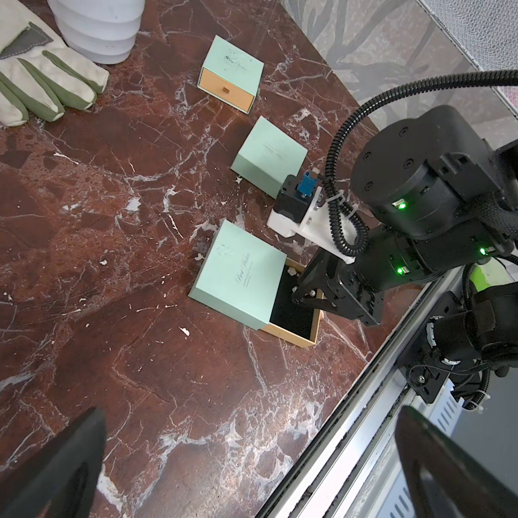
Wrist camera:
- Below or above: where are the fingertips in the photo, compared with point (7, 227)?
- below
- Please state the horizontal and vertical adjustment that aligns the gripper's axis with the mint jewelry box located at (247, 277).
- left: 0.2 centimetres, down: 8.5 centimetres
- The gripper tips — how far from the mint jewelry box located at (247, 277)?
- 24.7 centimetres
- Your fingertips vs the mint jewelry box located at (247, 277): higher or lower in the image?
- lower
